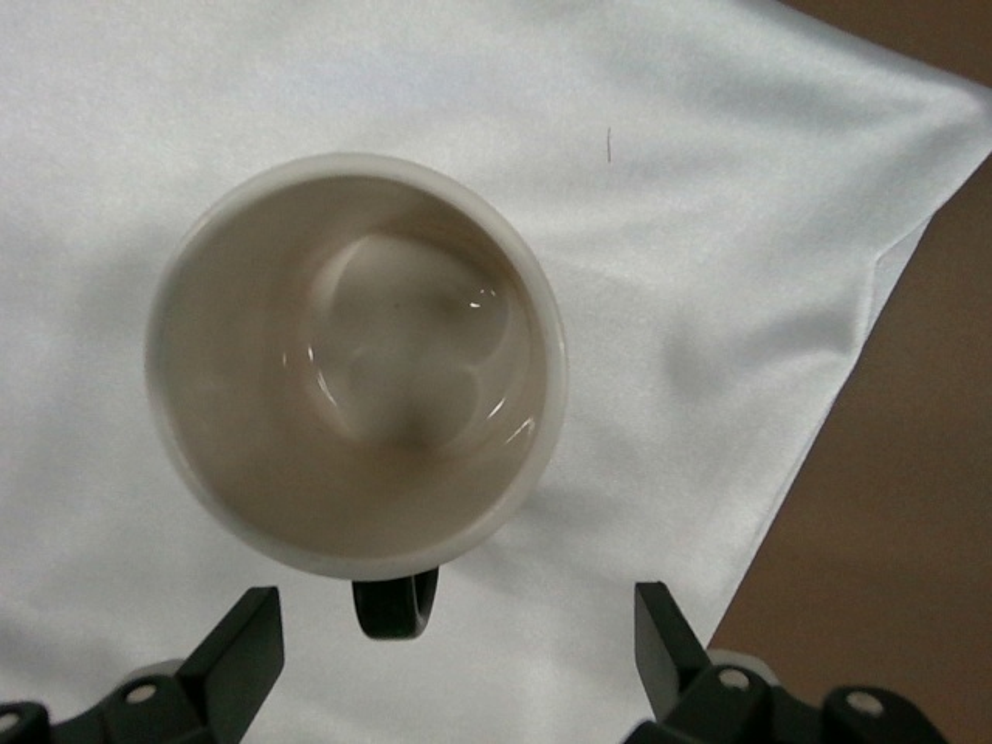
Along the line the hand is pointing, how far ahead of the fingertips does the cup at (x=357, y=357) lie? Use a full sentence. Along the gripper's pointing direction, the cup at (x=357, y=357) lies ahead of the fingertips by 56 mm.
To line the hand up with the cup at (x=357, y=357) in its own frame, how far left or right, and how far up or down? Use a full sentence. Aligning the claw with the cup at (x=357, y=357) in the gripper's frame takes 39 mm to the left and 60 mm up.
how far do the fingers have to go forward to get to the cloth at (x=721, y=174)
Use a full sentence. In the gripper's forward direction, the gap from the tips to the cloth at (x=721, y=174) measures 53 mm.
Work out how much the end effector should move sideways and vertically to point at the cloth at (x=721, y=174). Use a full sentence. The sideways and vertical offset from the gripper's axis to the cloth at (x=721, y=174) is 87 mm to the right and 122 mm up.
